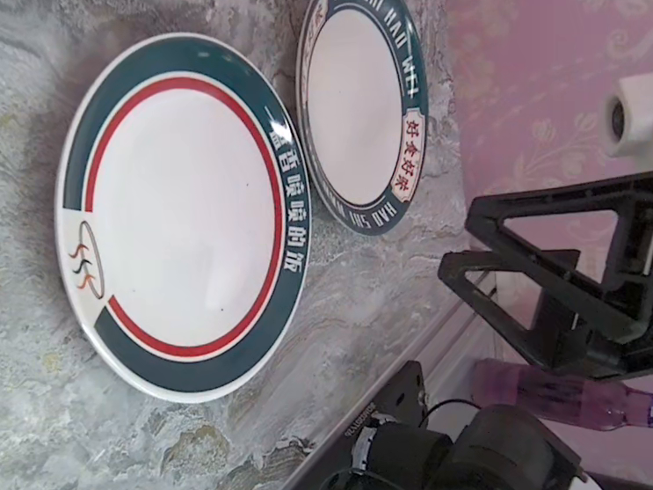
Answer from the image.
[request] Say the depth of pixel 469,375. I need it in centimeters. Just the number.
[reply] 67.6
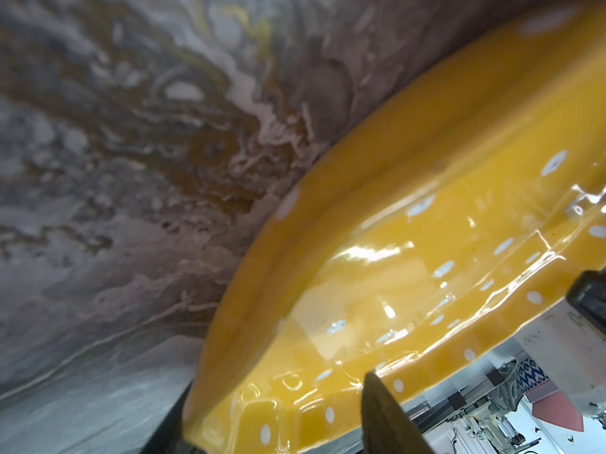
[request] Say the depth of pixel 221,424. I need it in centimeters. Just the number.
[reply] 8.9
